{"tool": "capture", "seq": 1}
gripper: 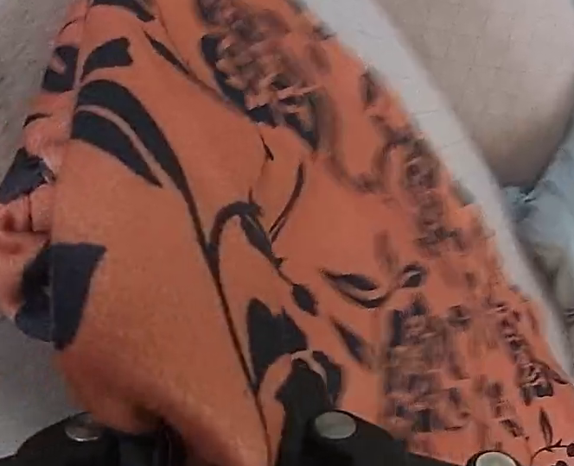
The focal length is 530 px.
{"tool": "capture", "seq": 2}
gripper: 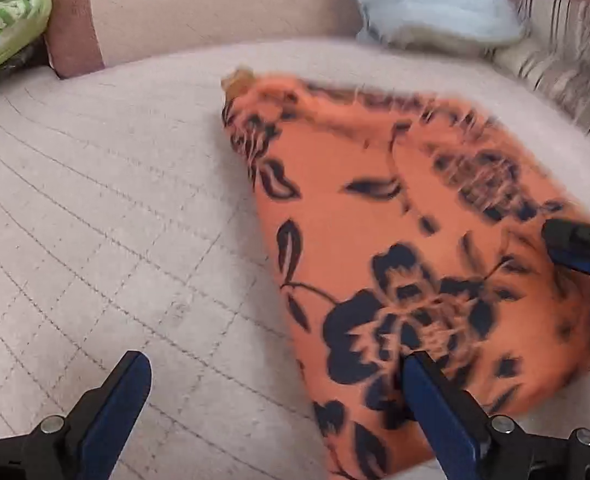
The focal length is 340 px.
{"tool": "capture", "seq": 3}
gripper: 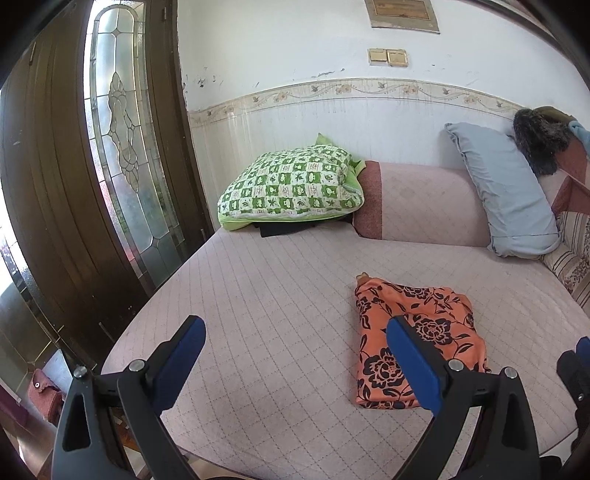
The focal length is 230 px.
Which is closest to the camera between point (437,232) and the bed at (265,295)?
bed at (265,295)
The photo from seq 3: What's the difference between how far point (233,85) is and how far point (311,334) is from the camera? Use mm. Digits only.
459
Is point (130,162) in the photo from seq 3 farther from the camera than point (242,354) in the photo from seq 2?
Yes.
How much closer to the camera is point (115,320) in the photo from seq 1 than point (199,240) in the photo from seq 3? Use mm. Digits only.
1120
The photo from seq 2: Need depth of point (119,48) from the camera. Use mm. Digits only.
496
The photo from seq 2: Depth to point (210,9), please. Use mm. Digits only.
504
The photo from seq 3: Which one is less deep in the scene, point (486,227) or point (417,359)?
point (417,359)
